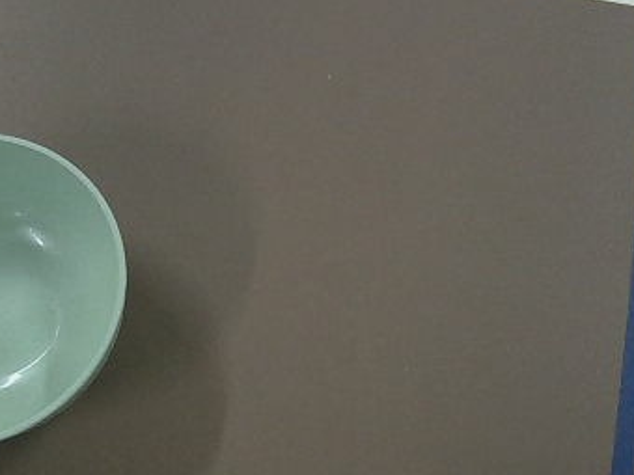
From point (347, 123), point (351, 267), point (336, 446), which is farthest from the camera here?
point (347, 123)

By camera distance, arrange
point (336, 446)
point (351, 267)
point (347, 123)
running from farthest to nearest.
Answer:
point (347, 123), point (351, 267), point (336, 446)

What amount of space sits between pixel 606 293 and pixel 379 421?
0.402 ft

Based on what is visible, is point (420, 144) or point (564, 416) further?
point (420, 144)

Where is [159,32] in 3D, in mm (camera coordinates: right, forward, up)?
(-82, 457, 106)

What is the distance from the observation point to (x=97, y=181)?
0.42 m

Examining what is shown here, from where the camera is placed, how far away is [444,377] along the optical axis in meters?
0.39

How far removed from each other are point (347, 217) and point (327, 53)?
0.09m

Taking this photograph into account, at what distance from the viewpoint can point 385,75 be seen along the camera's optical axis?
0.45m

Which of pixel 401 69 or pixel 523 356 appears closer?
pixel 523 356

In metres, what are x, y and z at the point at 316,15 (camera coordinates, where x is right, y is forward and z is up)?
(-0.001, 0.462, 0.114)

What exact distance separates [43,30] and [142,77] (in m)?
0.06

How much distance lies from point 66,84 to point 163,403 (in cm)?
17.4

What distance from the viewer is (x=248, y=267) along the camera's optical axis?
16.15 inches

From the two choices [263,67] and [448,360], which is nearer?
[448,360]

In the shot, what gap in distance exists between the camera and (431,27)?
1.513 ft

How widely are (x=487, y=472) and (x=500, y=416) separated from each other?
0.085 feet

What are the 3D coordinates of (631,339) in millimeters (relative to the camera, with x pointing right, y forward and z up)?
(143, 401, -47)

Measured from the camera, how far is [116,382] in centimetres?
38.8

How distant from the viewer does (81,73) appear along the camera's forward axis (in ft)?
1.47

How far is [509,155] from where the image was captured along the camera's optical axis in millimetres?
435

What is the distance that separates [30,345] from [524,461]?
0.23 metres

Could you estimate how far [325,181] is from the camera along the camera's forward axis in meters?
0.43
